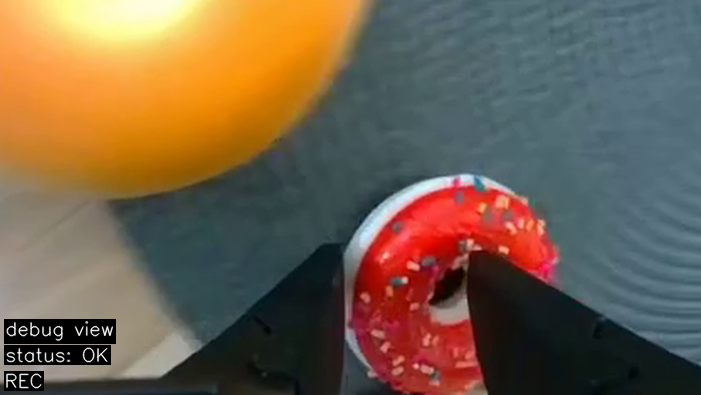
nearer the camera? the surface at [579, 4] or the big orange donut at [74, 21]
the big orange donut at [74, 21]
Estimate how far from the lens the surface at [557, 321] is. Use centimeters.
7.4 centimeters
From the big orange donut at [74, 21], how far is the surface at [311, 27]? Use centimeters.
3.2 centimeters
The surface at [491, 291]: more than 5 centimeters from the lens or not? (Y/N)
Y
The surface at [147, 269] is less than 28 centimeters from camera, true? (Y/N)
Y
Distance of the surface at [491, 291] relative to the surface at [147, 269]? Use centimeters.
7.1 centimeters
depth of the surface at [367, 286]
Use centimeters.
10.7 centimeters
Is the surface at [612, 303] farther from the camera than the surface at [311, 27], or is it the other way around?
the surface at [612, 303]
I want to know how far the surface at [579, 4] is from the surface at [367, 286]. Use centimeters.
8.1 centimeters
